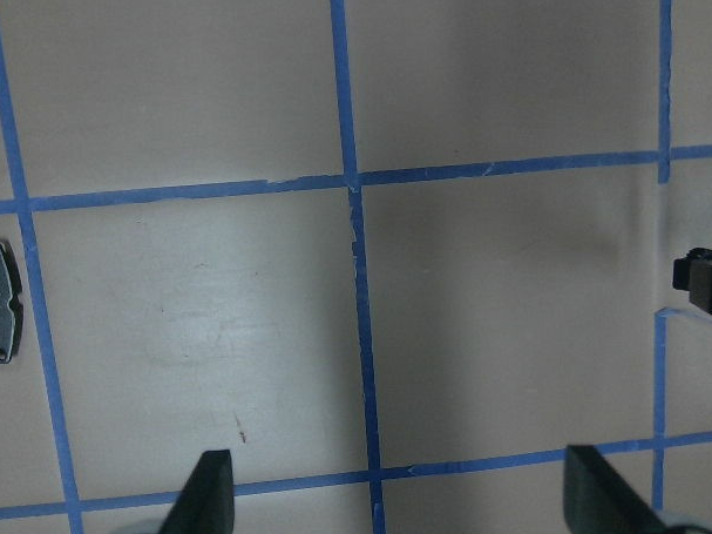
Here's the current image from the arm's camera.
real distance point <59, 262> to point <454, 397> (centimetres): 32.0
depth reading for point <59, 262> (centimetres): 39.9
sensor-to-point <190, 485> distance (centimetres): 12.5
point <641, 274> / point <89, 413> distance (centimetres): 44.7
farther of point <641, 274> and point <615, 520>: point <641, 274>
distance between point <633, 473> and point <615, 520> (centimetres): 41.0
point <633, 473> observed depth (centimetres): 46.4
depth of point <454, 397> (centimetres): 44.1
